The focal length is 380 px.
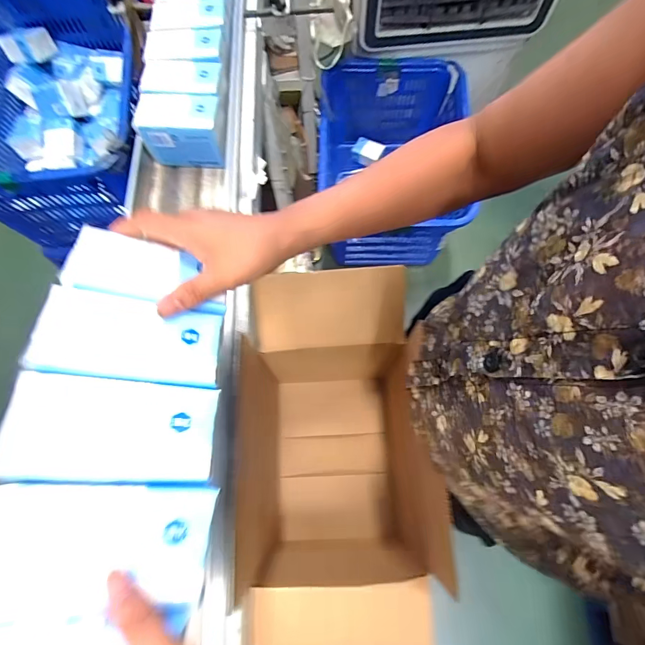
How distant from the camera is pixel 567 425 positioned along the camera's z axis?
21.5 cm

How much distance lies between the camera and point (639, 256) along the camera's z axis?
0.181 meters

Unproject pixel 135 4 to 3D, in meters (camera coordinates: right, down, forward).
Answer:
(-0.356, -0.605, 0.733)

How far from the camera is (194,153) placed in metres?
0.614

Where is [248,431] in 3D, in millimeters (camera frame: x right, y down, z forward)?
(-158, 234, 822)

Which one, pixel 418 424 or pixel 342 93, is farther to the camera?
pixel 342 93

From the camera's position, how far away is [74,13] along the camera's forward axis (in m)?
1.171

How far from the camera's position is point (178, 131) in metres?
0.573

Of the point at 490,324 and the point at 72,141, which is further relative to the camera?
the point at 72,141

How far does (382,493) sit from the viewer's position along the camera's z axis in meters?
0.796

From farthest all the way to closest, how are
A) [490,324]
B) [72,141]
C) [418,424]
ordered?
[72,141] > [418,424] > [490,324]

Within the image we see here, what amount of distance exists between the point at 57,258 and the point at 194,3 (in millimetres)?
946

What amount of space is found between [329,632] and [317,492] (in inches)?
11.68

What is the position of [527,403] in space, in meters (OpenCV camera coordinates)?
(0.129, 0.051, 0.241)

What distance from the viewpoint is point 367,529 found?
0.772m

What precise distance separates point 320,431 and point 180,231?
624mm

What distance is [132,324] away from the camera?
0.927ft

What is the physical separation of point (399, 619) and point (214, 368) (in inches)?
17.83

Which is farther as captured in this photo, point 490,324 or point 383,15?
point 383,15

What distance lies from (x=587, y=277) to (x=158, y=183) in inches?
25.10

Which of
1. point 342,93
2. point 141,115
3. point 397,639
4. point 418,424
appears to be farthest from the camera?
point 342,93

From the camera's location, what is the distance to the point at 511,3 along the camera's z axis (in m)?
1.325

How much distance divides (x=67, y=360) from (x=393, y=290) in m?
0.449
